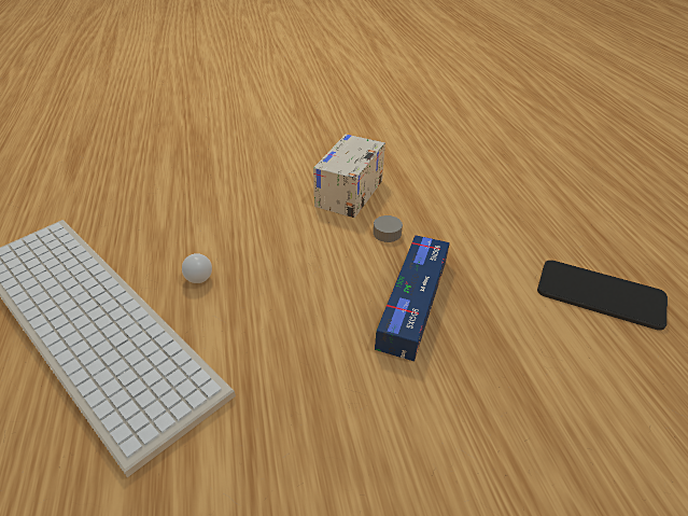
Guess how far the ball at (196, 268) is from the lens.
a: 124.5 centimetres
b: 65.4 centimetres
b
What's the depth to the point at (342, 491)?
a: 23.6 centimetres
b: 47.4 centimetres
b
How far does the camera sit from the box at (348, 175)?
a: 153.4 centimetres
b: 218.7 centimetres
c: 75.4 centimetres
d: 107.6 centimetres
c
Along the viewing direction, how far away is the point at (10, 302)?
a: 40.9 centimetres
b: 62.9 centimetres
b
the depth at the cap at (388, 228)?
a: 38.5 centimetres
b: 10.2 centimetres
c: 19.8 centimetres
d: 74.8 centimetres
d
Quick check: how far is the point at (135, 468) from the box at (348, 175)?
a: 47.3 centimetres
b: 91.7 centimetres
c: 12.6 centimetres
d: 24.4 centimetres
a
